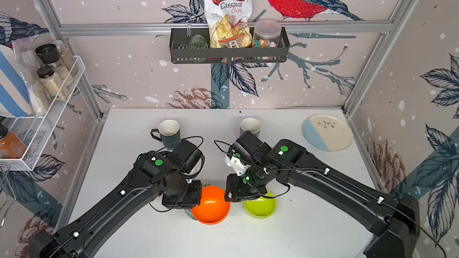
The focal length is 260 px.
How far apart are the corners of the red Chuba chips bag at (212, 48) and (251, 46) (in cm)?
14.3
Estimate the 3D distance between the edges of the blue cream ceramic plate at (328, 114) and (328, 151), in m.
0.205
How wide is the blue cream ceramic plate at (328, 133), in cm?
22.0
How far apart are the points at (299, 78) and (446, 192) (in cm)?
65.4
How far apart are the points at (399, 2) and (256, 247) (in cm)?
95.3
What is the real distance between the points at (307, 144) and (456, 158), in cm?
46.9
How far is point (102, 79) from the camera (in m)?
1.137
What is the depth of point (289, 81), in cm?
119.6
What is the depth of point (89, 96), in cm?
117.9
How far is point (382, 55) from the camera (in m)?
1.018
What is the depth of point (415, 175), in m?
0.875
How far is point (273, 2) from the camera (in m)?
0.919
